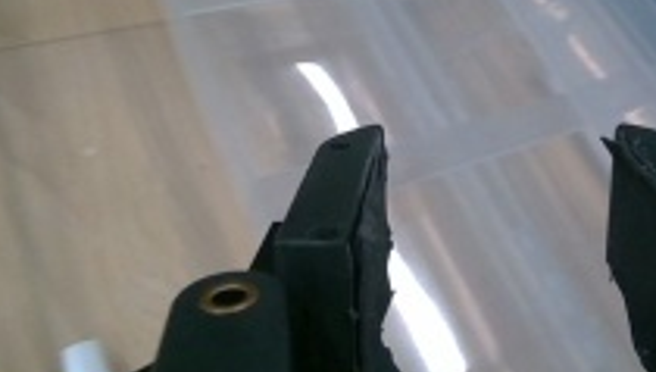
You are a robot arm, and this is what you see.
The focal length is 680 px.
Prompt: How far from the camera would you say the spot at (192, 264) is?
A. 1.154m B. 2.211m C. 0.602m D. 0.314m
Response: D. 0.314m

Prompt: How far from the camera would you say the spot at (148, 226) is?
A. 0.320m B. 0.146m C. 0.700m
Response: A. 0.320m

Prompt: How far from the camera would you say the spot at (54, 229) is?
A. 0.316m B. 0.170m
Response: A. 0.316m

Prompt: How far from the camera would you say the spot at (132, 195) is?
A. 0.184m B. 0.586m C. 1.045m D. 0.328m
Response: D. 0.328m

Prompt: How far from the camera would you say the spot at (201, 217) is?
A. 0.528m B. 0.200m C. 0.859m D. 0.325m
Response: D. 0.325m

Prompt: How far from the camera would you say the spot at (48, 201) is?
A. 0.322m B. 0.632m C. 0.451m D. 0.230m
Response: A. 0.322m

